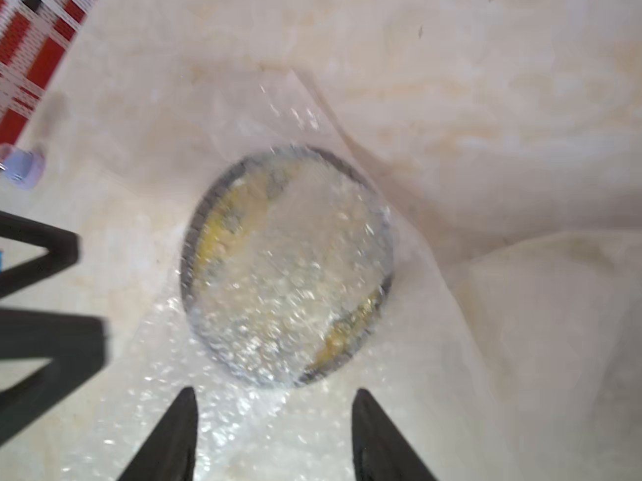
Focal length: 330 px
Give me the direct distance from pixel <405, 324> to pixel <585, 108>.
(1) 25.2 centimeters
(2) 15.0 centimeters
(2) 15.0 centimeters
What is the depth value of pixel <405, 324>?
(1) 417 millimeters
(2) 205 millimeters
(2) 205 millimeters
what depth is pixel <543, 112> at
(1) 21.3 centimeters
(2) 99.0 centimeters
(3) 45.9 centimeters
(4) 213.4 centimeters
(1) 21.3 centimeters
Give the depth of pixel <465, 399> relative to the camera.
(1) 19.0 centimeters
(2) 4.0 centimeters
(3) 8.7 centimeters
(1) 19.0 centimeters
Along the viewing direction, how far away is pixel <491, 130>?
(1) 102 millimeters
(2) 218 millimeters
(2) 218 millimeters
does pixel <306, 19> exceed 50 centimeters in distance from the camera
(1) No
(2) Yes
(1) No
